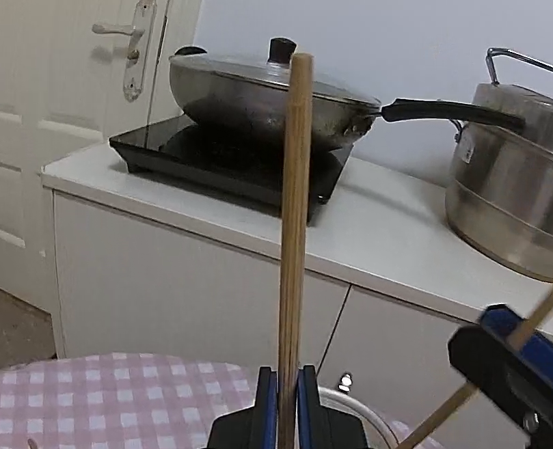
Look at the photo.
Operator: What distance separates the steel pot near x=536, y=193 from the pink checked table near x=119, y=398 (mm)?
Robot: 519 mm
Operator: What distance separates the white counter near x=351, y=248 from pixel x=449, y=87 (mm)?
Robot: 503 mm
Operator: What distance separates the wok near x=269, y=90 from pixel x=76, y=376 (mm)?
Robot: 364 mm
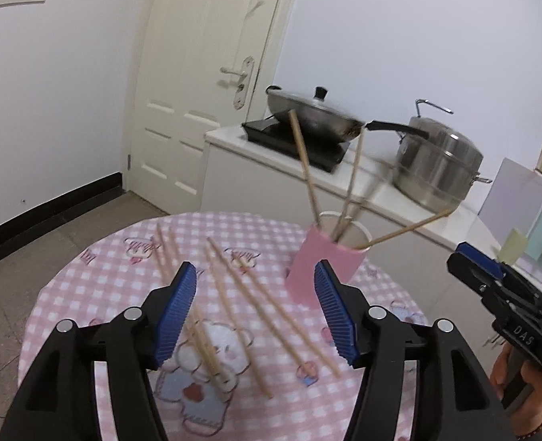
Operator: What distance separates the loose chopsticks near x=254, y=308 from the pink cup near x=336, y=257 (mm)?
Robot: 118 mm
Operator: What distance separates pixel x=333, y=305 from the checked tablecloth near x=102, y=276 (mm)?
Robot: 285 mm
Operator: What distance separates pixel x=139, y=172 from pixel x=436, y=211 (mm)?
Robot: 1645 mm
